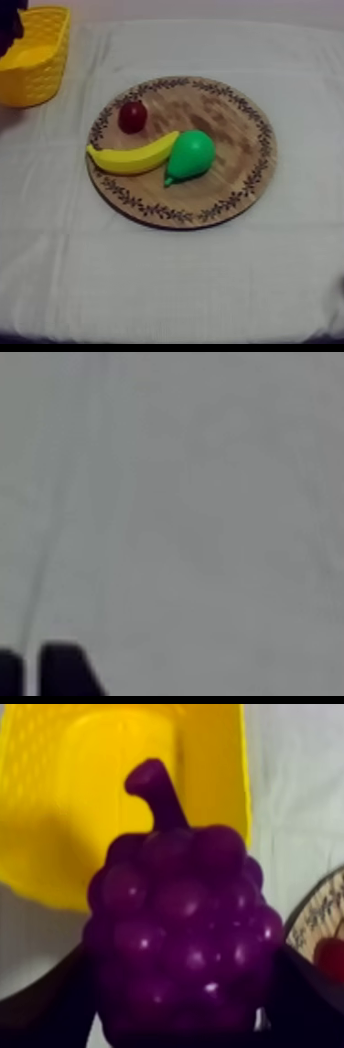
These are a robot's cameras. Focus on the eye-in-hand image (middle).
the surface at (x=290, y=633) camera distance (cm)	35.1
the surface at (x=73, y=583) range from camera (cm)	33.3
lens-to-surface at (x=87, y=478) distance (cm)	37.3
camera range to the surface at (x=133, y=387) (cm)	42.3
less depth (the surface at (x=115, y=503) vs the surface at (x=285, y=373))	surface at (x=115, y=503)
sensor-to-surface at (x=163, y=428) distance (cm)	41.0
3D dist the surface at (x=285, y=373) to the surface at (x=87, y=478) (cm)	15.9
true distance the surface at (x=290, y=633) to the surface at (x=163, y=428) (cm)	11.8
